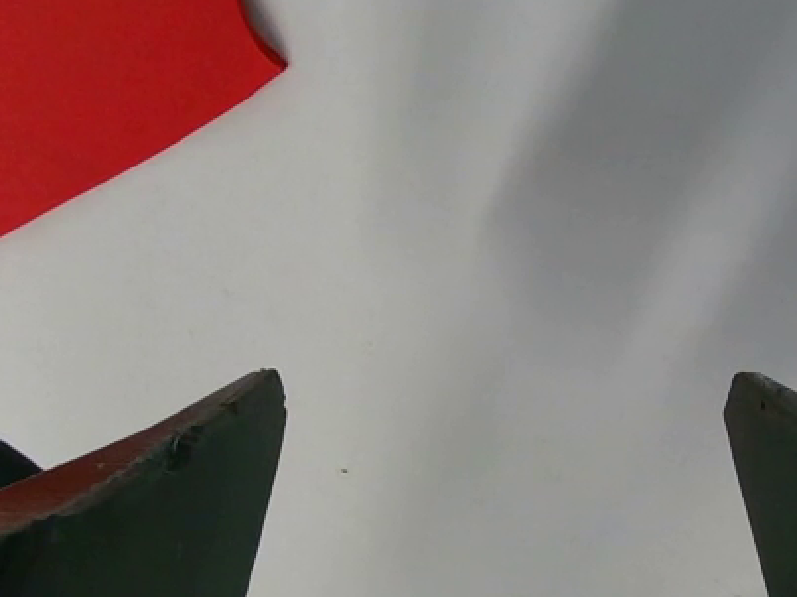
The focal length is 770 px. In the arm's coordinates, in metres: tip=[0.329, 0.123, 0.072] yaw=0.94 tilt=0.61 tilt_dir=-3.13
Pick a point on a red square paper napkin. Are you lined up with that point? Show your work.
Red square paper napkin: pixel (113, 42)
Spot straight below the gripper: (594, 279)
Gap right in the picture ≈ -0.149 m
Gap up in the picture ≈ 0.056 m
Picture right, in the arm's axes = (cos(yaw), sin(yaw)) = (cos(0.94), sin(0.94)) = (0.590, 0.808)
Picture up, in the arm's axes = (-sin(yaw), cos(yaw)) = (-0.808, 0.590)
Move = gap right × picture right + gap up × picture up = -0.149 × (0.590, 0.808) + 0.056 × (-0.808, 0.590) = (-0.133, -0.087) m
New position = tip + move = (0.329, 0.123) + (-0.133, -0.087) = (0.196, 0.036) m
Length of the move = √((-0.133)² + (-0.087)²) = 0.159 m
Lined up (within 0.02 m)? 0.159 ≥ 0.02, so no
